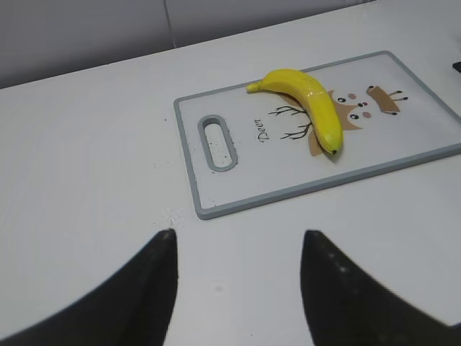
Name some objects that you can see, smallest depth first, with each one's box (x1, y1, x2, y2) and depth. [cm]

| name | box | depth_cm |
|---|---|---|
| white cutting board | [174, 52, 461, 219] | 47.5 |
| yellow banana | [246, 69, 343, 154] | 48.1 |

